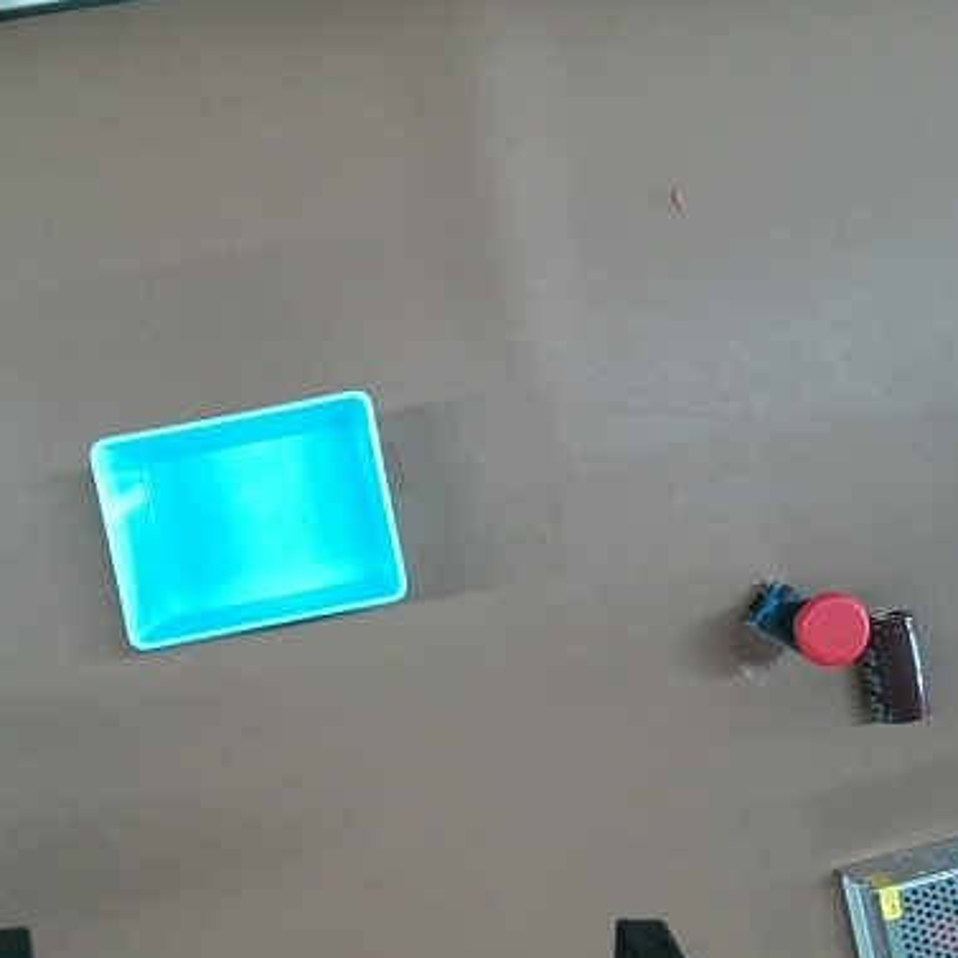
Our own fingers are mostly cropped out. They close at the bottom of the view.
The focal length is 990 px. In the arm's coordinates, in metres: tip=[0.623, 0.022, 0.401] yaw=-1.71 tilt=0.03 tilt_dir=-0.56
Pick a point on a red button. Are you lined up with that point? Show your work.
Red button: pixel (832, 621)
Where the gripper would land: (367, 638)
Gap right in the picture ≈ 0.238 m
Gap up in the picture ≈ 0.012 m
Picture right, in the arm's axes = (cos(yaw), sin(yaw)) = (cos(-1.71), sin(-1.71)) = (-0.139, -0.990)
Picture up, in the arm's axes = (-sin(yaw), cos(yaw)) = (0.990, -0.139)
Move = gap right × picture right + gap up × picture up = 0.238 × (-0.139, -0.990) + 0.012 × (0.990, -0.139) = (-0.021, -0.237) m
Target = tip + move = (0.623, 0.022) + (-0.021, -0.237) = (0.602, -0.215) m
Length of the move = √((-0.021)² + (-0.237)²) = 0.238 m
Lined up (within 0.02 m)? 0.238 ≥ 0.02, so no
